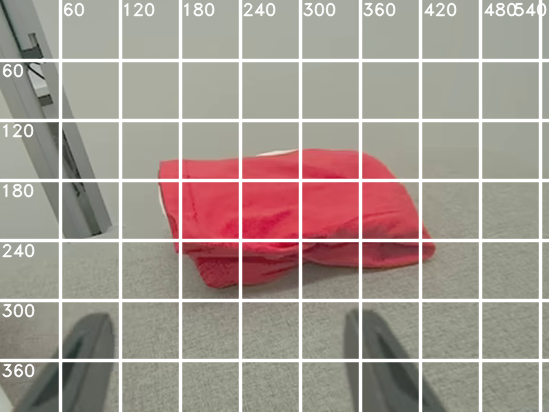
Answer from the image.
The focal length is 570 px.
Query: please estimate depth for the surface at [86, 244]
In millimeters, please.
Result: 464 mm
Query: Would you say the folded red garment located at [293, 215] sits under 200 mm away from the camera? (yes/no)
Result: no
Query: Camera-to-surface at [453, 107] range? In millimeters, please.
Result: 836 mm
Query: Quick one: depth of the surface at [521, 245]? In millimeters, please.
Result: 355 mm
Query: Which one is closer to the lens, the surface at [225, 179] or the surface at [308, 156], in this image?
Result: the surface at [225, 179]
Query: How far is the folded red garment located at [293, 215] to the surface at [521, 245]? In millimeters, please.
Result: 137 mm
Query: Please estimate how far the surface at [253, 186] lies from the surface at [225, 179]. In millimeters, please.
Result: 18 mm
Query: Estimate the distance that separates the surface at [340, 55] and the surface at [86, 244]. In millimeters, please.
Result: 451 mm
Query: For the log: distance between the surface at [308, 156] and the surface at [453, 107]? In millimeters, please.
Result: 483 mm
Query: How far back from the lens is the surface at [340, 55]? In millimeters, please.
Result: 771 mm
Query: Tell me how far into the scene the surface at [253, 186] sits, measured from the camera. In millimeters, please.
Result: 360 mm
